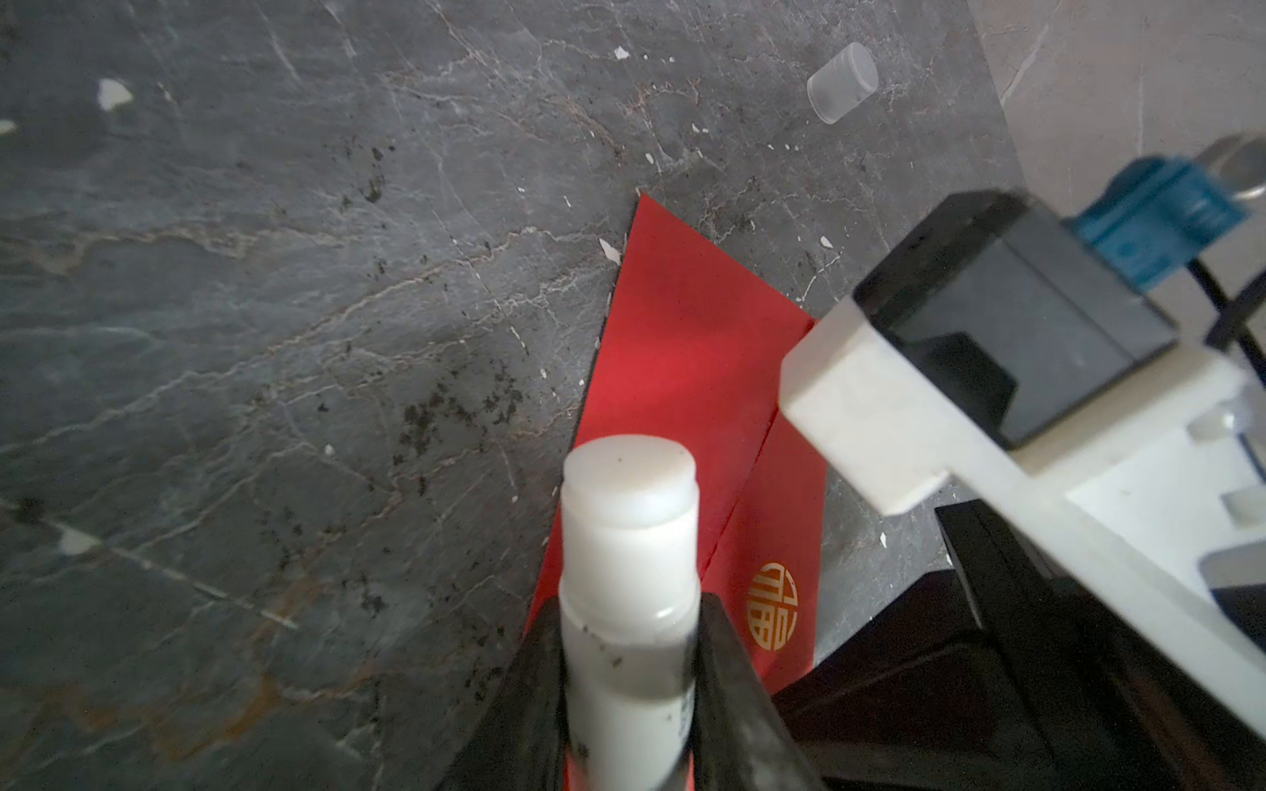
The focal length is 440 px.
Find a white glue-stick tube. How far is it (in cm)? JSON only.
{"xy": [630, 490], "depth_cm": 6.6}
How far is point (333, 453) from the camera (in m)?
0.094
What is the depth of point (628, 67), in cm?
16.5
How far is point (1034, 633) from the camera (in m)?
0.089
